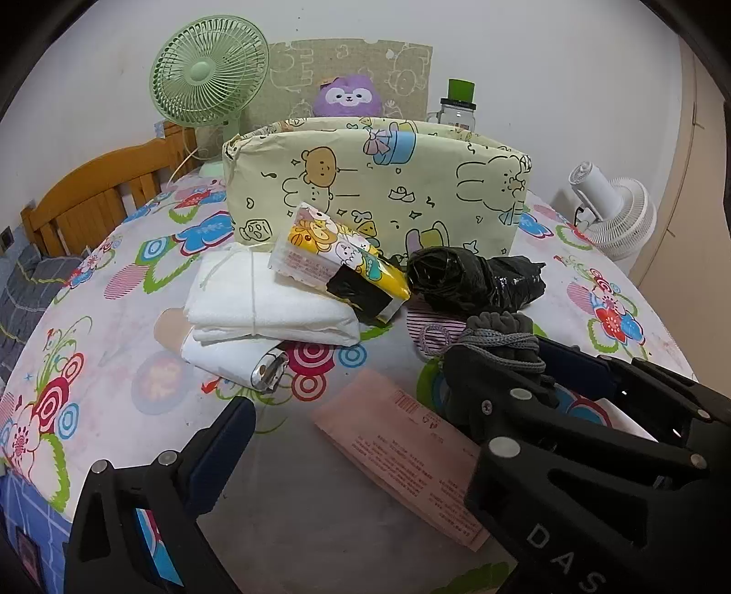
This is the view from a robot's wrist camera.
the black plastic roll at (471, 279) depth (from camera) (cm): 12.9
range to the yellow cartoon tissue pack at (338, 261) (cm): 12.9
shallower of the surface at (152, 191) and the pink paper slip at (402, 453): pink paper slip at (402, 453)
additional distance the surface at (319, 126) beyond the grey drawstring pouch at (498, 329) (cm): 11.4
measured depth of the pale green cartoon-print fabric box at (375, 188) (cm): 15.0
